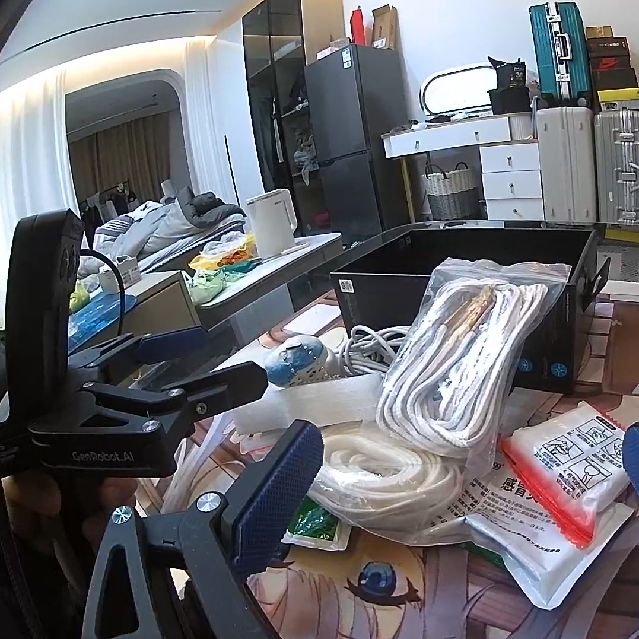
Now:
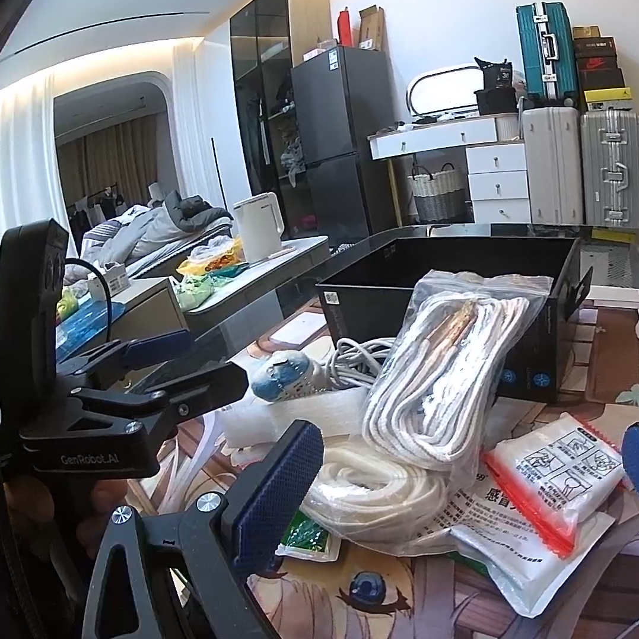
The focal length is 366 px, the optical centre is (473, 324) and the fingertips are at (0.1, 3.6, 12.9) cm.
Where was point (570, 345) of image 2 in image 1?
[586, 337]
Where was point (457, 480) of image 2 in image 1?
[473, 467]
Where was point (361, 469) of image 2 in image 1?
[374, 455]
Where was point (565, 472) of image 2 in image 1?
[584, 460]
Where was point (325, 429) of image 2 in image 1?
[334, 417]
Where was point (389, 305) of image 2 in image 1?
[404, 293]
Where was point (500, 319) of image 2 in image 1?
[519, 304]
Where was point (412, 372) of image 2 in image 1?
[428, 357]
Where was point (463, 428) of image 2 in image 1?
[480, 413]
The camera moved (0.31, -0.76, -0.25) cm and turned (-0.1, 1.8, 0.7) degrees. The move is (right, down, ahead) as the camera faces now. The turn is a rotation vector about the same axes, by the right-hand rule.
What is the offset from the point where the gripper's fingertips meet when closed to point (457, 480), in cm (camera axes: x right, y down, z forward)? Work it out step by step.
Match in image 1: (473, 467)
Lens distortion: too large to triangulate
Depth ≈ 14.8 cm
Right of the camera ≈ -0.7 cm
Down from the camera ≈ 6.8 cm
Offset = (right, down, depth) - fingertips = (-0.7, 6.8, 14.8) - (0.1, 3.6, 12.9) = (-0.8, 3.2, 1.9) cm
Between the fingers? no
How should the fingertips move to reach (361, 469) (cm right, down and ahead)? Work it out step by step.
Match in image 1: (374, 455)
Lens distortion: too large to triangulate
Depth ≈ 16.1 cm
Right of the camera ≈ -5.4 cm
Down from the camera ≈ 7.0 cm
Offset = (right, down, depth) - fingertips = (-5.4, 7.0, 16.1) - (0.1, 3.6, 12.9) = (-5.5, 3.4, 3.2) cm
Between the fingers? no
